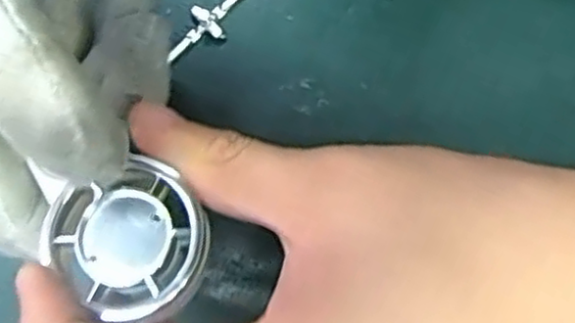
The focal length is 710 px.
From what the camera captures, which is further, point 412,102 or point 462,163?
point 412,102

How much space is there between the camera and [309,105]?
0.263 meters

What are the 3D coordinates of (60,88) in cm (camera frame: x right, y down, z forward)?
(-4.9, -1.6, 15.2)

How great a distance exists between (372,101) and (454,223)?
116 mm

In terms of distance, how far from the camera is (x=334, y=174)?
165mm

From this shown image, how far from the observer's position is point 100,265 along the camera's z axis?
6.80 inches

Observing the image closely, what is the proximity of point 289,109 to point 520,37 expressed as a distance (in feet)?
0.298

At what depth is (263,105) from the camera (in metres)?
0.262

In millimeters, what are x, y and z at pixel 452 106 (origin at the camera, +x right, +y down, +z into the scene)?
(60, -20, 260)

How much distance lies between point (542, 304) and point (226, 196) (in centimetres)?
7.4

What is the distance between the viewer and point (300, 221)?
0.162 m

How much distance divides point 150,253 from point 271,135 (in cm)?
9.6

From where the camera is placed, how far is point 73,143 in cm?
15.2

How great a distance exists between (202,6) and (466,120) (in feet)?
0.350

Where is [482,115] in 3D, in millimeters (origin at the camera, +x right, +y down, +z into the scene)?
(70, -17, 259)

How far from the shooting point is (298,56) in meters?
0.266

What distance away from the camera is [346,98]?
0.263 meters

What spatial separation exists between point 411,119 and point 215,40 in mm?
78

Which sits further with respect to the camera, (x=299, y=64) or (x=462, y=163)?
(x=299, y=64)

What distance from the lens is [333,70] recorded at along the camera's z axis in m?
0.265
